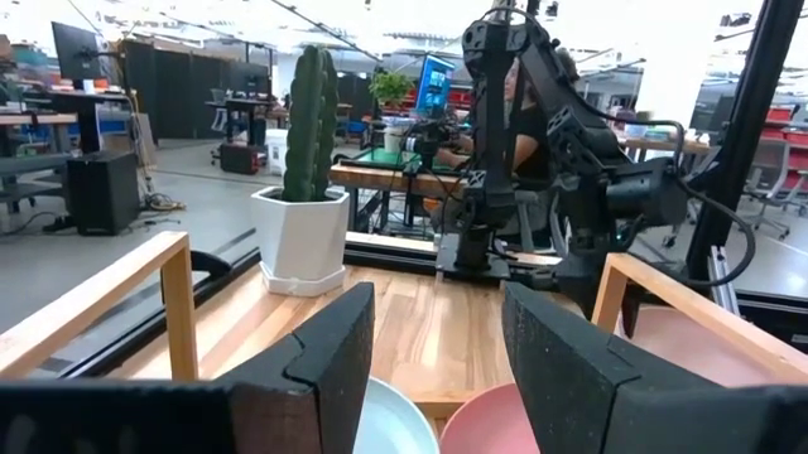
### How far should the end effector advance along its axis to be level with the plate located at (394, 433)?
Looks like 16.0 centimeters.

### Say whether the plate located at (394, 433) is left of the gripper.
Yes.

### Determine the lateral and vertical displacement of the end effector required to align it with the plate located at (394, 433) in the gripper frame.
It's 2.1 centimeters left and 21.4 centimeters down in the gripper's frame.

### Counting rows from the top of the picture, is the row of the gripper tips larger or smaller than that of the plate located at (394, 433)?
The row number is smaller for the gripper tips.

